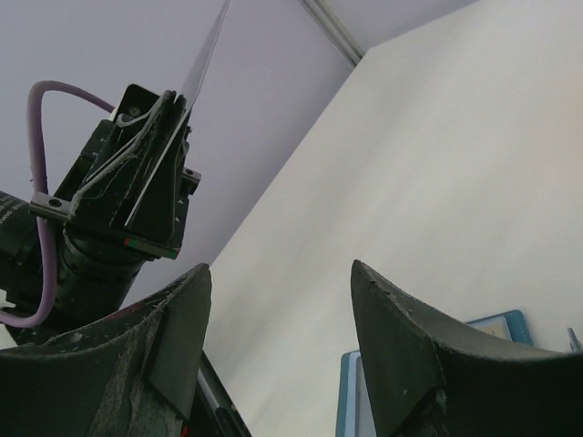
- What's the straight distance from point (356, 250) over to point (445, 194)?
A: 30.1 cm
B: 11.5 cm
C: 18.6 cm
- B: 11.5 cm
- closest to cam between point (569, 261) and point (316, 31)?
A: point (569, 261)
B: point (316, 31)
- A: point (569, 261)
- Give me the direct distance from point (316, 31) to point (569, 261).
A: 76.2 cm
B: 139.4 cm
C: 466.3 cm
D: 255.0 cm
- A: 76.2 cm
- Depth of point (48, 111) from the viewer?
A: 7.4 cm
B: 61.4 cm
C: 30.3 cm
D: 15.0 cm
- B: 61.4 cm
